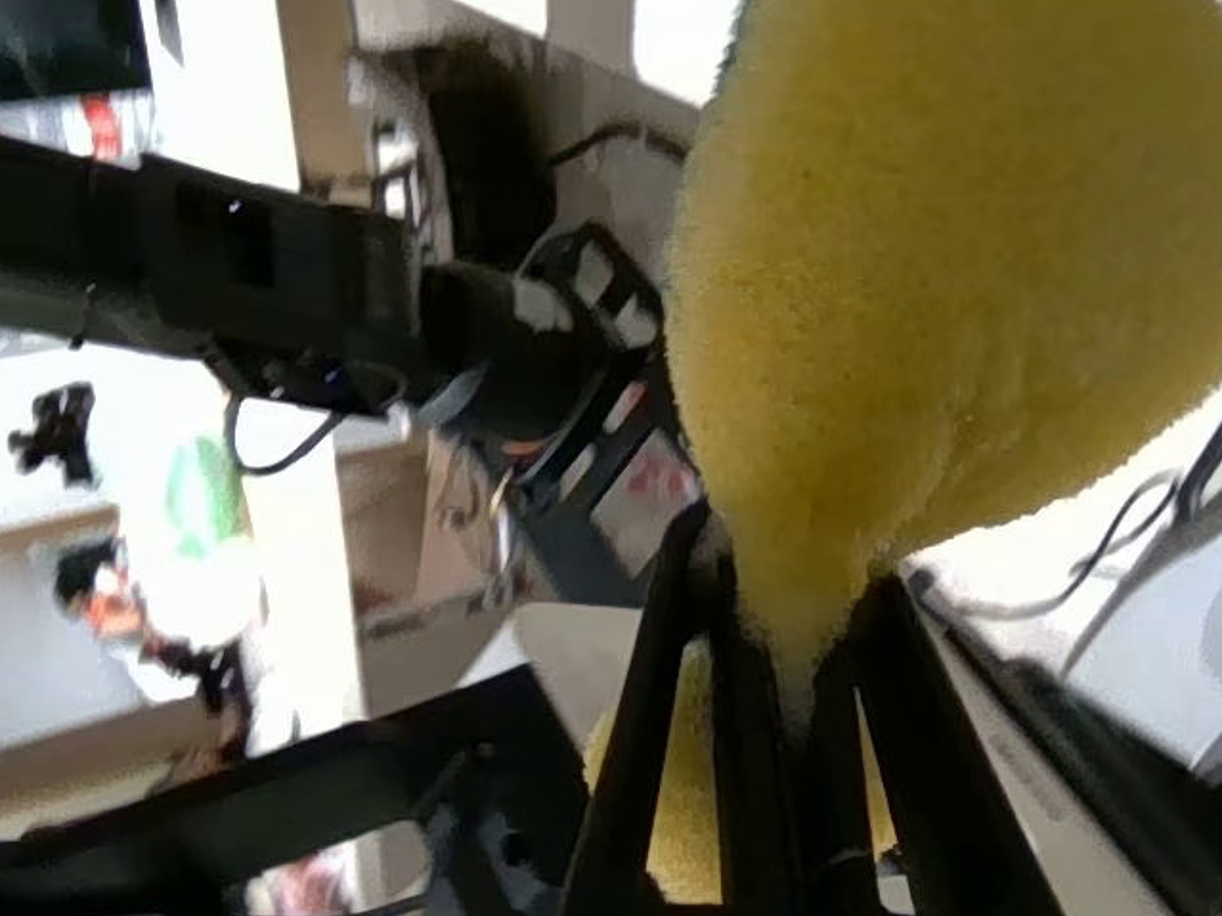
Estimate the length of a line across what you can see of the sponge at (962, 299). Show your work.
Real span ≈ 4.9 cm
Endpoints: (744, 3), (1095, 479)
Apparent span = √((1095 − 744)² + (479 − 3)²) = 591 px
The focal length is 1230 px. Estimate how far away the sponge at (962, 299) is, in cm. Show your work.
Depth = focal length × real span ÷ apparent span = 1230 × 4.9 ÷ 591 = 10.2 cm
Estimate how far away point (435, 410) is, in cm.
56.5
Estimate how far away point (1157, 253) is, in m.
0.097
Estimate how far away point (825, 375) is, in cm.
9.8
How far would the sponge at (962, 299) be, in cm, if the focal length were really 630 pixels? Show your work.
Depth = focal length × real span ÷ apparent span = 630 × 4.9 ÷ 591 = 5.2 cm
